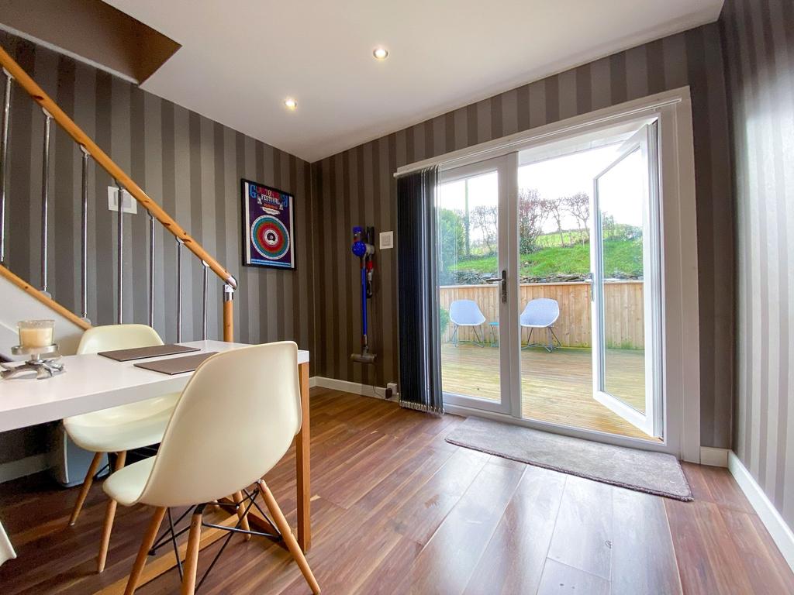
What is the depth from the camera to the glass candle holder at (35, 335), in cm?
84.5
